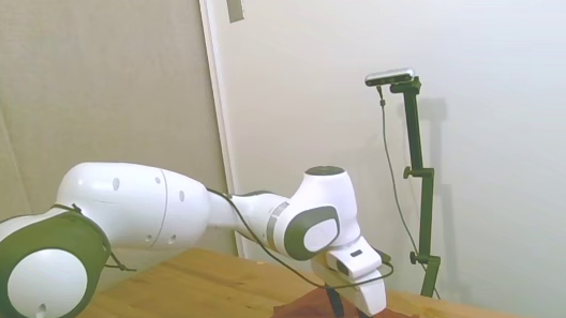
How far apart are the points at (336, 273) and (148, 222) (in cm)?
42.2
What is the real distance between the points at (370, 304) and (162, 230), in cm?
38.8
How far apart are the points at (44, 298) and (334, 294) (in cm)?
59.8
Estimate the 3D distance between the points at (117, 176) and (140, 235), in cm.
7.5
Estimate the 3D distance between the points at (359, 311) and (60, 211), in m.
0.541
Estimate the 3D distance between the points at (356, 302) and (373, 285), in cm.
6.3
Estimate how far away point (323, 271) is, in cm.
83.9
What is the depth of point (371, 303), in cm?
70.7
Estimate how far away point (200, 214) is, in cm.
53.7
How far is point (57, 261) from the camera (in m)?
0.391
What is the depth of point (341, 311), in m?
0.873
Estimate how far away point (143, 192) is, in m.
0.491
